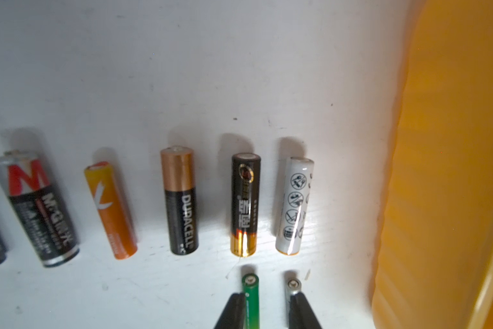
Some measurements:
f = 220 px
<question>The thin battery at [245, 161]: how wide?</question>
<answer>approximately 1.3 cm</answer>
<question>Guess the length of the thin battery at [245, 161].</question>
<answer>approximately 5.0 cm</answer>
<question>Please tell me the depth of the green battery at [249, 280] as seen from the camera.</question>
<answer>approximately 12.6 cm</answer>
